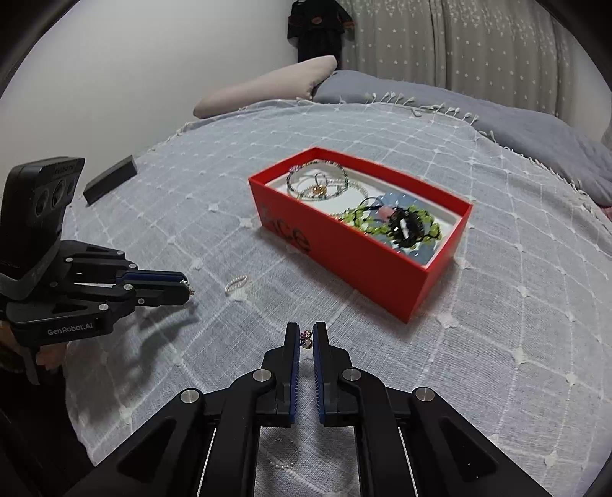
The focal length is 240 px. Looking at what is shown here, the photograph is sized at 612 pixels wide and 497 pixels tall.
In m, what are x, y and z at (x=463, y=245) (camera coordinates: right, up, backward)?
(0.156, 0.025, -0.198)

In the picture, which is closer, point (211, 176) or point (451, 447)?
point (451, 447)

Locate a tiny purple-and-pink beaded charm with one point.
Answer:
(306,338)

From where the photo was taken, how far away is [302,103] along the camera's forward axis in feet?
2.291

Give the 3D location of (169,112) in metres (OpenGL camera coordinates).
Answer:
(-0.892, 1.021, -1.085)

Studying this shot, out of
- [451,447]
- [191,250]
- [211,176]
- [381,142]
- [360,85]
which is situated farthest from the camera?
[360,85]

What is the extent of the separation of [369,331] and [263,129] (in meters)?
0.576

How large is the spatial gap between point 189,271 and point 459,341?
0.239m

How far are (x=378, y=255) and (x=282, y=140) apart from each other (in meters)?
0.416

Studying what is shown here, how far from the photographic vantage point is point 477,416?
98 millimetres

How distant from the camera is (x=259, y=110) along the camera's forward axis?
70.1 cm

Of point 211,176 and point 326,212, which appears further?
point 211,176

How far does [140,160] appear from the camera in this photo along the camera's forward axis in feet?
1.928

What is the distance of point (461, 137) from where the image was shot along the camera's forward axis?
440mm

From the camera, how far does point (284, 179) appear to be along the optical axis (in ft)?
0.750

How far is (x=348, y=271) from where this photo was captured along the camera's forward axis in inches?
6.75

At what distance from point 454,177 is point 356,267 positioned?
269 mm

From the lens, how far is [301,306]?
0.568 ft
